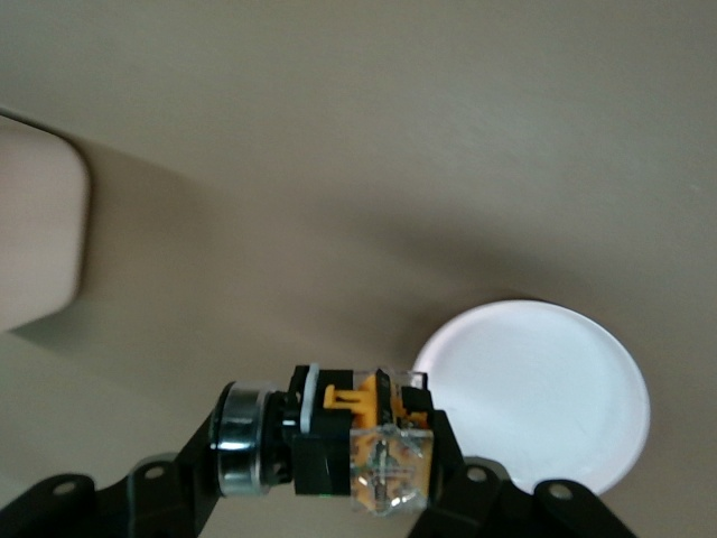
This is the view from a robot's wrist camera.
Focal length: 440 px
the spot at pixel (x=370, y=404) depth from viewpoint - 5 in
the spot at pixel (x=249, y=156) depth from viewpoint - 16 in
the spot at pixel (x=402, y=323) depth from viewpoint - 15 in
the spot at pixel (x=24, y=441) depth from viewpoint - 22 in
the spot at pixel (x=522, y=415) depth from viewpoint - 15 in
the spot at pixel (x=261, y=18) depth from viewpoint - 15 in
